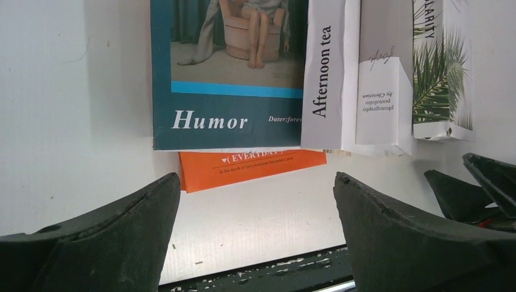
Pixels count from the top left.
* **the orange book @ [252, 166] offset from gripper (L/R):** left by 0.2 inches
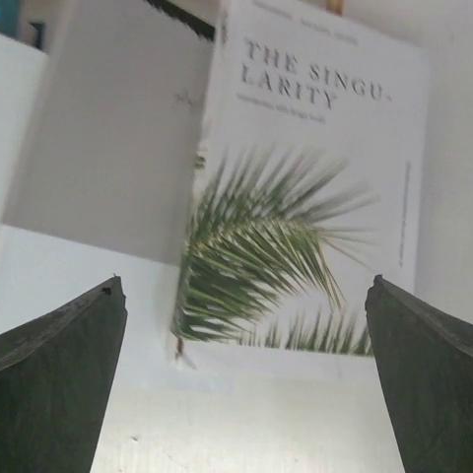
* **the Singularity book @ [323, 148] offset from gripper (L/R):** right by 2.2 inches
